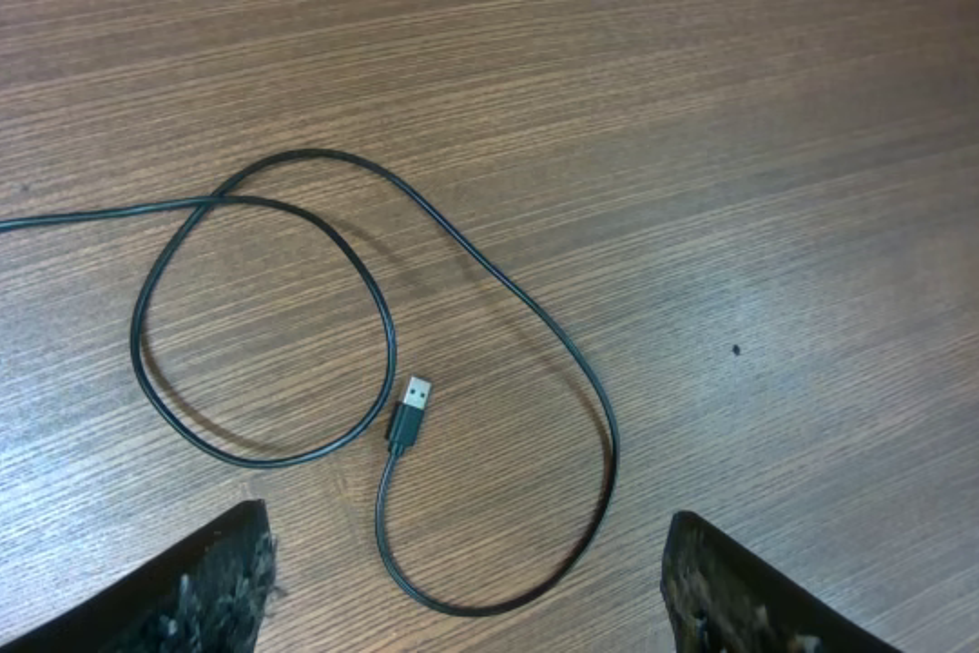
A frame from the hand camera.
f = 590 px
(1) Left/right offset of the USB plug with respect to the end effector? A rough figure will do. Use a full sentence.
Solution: The left/right displacement of the USB plug relative to the tool tip is 0.03 metres to the left.
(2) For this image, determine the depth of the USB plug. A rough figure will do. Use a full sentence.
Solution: Judging by eye, the USB plug is 0.25 metres from the camera.
